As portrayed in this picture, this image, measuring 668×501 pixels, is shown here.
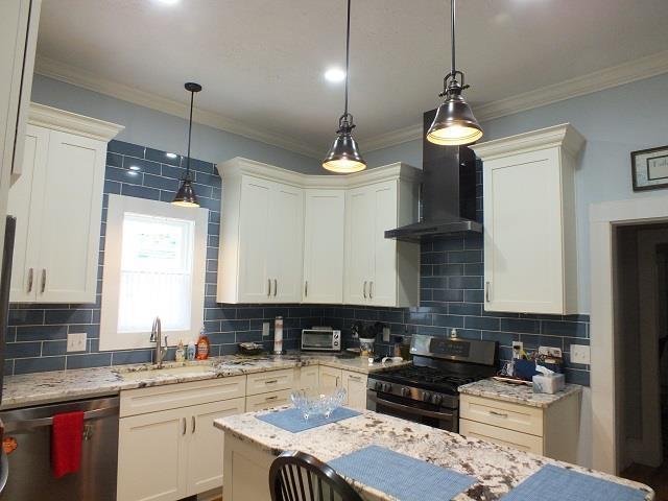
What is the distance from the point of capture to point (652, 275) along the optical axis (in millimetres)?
4105

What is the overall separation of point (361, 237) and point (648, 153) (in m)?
2.15

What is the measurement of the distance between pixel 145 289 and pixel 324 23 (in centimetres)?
231

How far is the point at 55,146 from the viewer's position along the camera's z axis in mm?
2686

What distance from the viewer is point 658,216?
270 centimetres

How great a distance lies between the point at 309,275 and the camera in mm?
4062

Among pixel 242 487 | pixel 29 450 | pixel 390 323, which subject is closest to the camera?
pixel 242 487

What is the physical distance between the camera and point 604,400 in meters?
2.81

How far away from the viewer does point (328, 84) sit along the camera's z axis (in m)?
3.20

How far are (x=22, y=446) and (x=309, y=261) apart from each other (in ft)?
8.01

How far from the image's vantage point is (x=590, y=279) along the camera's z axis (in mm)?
2939

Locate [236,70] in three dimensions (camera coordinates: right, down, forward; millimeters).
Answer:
(-667, -1230, 3021)

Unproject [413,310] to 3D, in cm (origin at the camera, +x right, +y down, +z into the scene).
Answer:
(71, 53, 391)

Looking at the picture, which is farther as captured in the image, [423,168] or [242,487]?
[423,168]

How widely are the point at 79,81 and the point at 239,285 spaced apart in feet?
6.10

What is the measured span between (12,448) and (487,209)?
315cm

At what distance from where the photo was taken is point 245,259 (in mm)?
3670

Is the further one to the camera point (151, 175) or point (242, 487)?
point (151, 175)

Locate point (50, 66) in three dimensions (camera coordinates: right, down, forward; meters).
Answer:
(-1.90, -1.23, 2.96)

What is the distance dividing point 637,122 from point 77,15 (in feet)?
11.2

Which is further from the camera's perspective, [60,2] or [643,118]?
[643,118]

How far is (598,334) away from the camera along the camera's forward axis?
2.87 metres

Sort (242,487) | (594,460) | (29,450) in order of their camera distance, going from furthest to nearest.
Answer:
(594,460) > (29,450) > (242,487)
